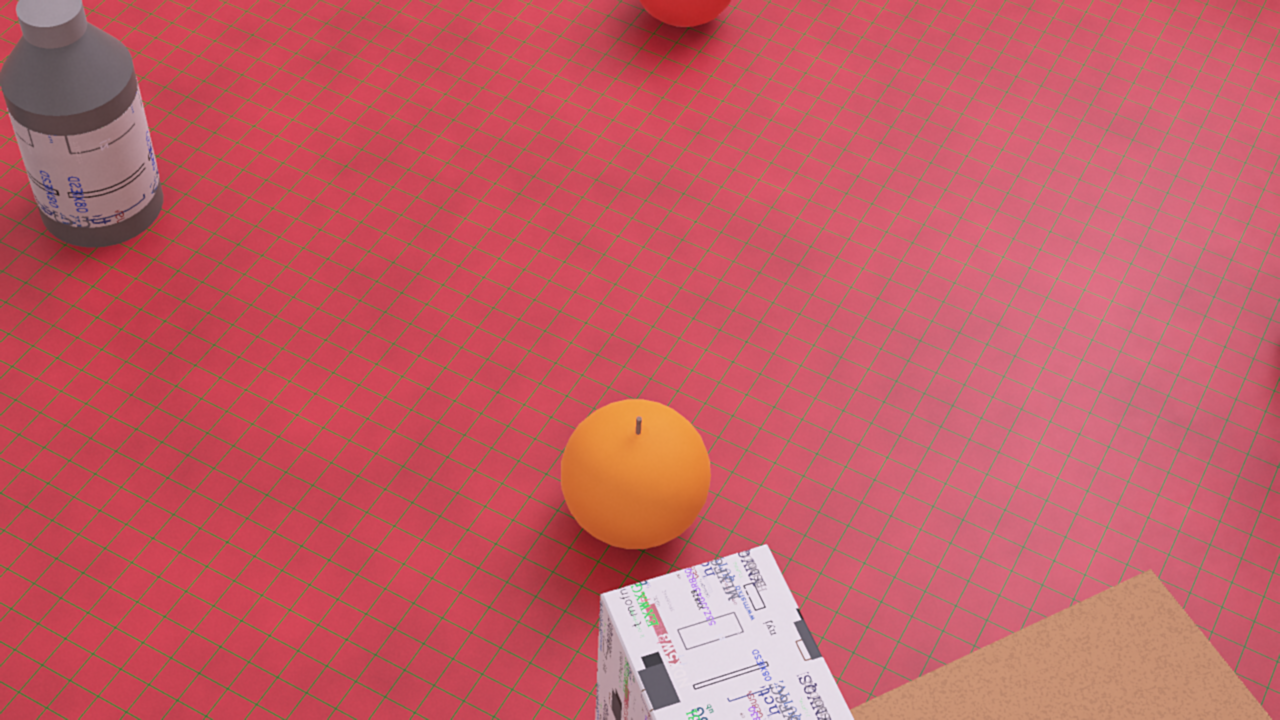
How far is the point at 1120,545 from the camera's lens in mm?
850

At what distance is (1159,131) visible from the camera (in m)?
1.028

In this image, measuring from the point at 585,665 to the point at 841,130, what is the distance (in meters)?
0.367

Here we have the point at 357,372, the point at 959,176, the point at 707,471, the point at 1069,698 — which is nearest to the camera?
the point at 1069,698

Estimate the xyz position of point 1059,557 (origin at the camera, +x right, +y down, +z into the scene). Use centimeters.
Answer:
(19.3, 9.1, 84.4)

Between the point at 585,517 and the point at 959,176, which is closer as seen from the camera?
the point at 585,517

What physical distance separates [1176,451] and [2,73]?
59.5 cm

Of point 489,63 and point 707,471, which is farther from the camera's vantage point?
point 489,63

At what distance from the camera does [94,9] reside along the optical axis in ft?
3.471

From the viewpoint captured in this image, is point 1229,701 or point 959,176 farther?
point 959,176

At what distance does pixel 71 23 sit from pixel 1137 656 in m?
0.559

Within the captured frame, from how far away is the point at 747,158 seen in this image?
1.002 metres

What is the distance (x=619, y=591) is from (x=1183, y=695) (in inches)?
10.88

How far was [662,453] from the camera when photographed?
0.798 metres

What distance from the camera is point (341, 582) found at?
821 millimetres

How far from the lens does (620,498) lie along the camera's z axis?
79.5 centimetres

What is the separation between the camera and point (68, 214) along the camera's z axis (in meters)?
0.924

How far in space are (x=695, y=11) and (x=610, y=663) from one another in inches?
19.68

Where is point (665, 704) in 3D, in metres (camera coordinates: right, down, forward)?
(0.008, 0.113, 0.603)

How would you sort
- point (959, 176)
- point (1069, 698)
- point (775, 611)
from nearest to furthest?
point (775, 611), point (1069, 698), point (959, 176)

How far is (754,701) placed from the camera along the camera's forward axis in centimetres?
60.5

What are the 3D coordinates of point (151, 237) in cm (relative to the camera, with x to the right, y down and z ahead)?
(-25.2, -6.3, 94.8)

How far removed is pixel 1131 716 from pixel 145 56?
0.641 metres
